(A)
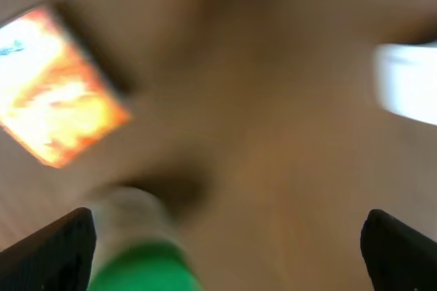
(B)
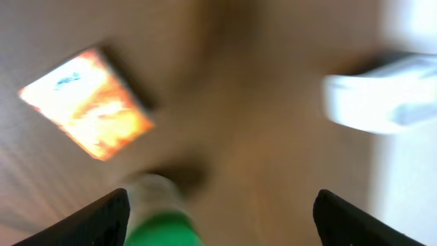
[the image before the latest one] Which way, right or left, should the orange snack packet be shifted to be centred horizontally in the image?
right
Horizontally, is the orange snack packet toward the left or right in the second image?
left
